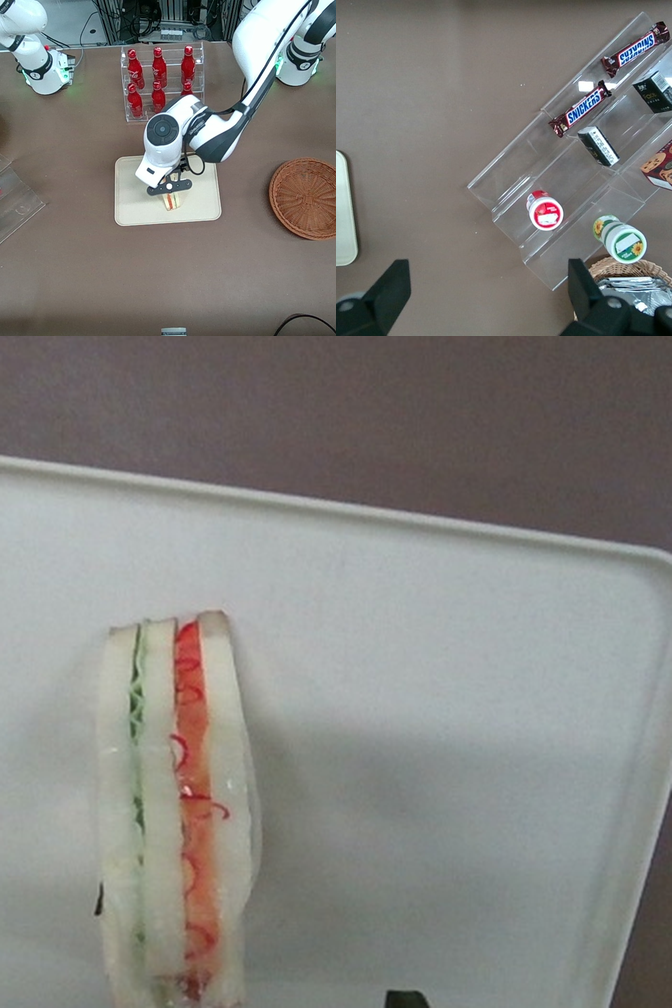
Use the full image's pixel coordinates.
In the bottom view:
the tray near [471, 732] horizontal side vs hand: right
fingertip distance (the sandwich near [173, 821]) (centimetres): 8.0
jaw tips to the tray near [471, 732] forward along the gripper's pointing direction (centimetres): 14.4
